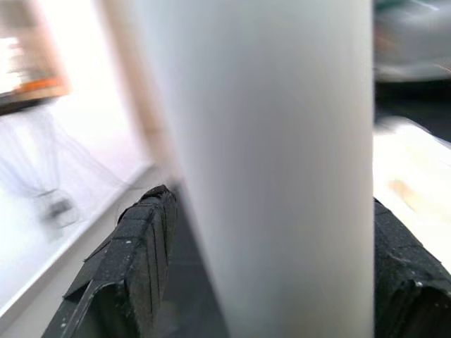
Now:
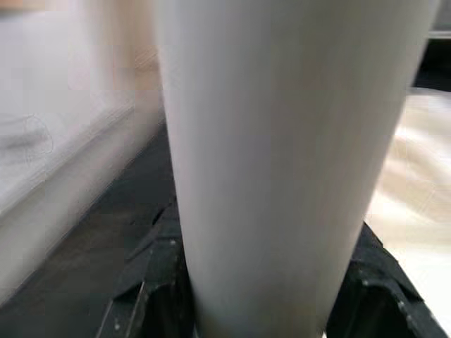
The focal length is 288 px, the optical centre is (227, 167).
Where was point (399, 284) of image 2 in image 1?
on the gripper
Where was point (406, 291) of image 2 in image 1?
on the gripper
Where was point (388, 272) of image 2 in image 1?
on the gripper
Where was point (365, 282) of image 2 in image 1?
on the gripper
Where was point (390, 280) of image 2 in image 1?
on the gripper
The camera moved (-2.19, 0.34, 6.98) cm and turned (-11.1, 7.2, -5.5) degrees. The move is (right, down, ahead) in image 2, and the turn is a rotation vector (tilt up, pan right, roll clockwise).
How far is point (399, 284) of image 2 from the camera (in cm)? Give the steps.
In image 1: it moves with the camera, so can't triangulate
Depth by eye ≈ 5.8 cm
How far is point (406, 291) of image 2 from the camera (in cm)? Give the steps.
In image 1: it moves with the camera, so can't triangulate
Depth by eye ≈ 5.8 cm
